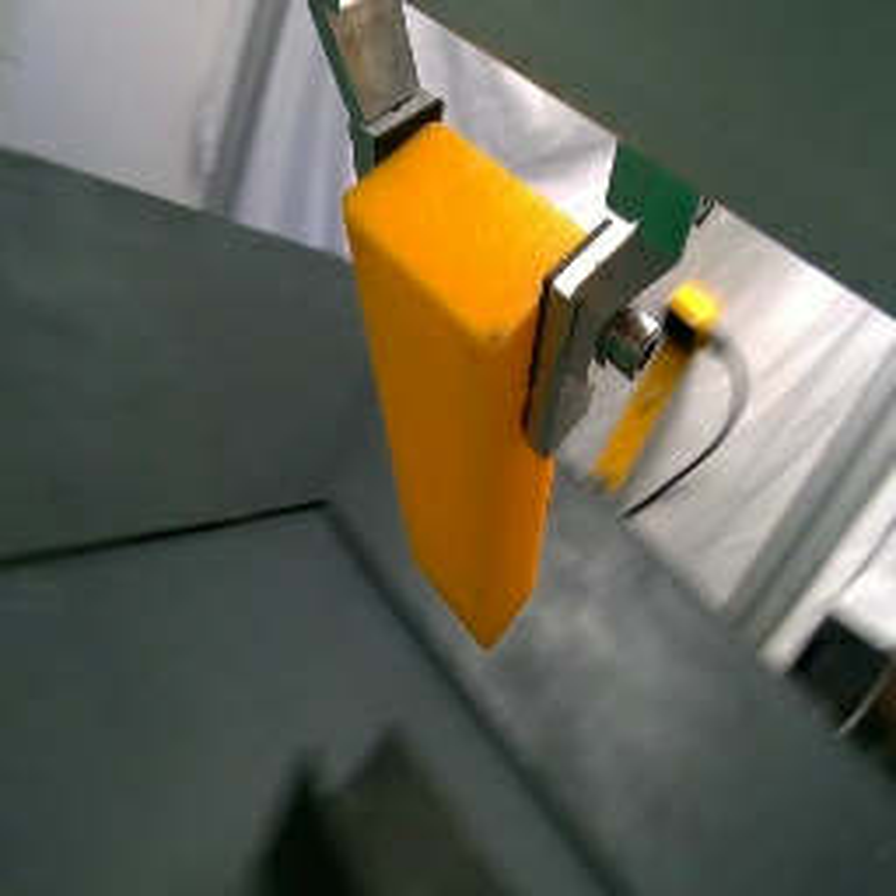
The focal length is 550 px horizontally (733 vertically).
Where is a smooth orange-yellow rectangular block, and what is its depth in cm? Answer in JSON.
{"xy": [453, 253], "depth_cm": 11.2}
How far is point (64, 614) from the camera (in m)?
0.350
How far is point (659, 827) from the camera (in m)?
0.440
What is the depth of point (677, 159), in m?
0.068
